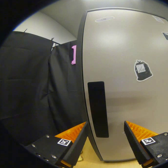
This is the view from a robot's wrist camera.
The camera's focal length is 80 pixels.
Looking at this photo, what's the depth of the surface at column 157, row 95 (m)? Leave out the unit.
0.118
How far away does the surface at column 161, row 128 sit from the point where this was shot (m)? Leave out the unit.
0.103
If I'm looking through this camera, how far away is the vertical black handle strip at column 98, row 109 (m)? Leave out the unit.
0.162
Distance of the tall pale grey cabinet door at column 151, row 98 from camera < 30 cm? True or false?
true
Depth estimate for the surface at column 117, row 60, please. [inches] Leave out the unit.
5.9
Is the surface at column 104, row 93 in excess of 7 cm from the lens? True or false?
true
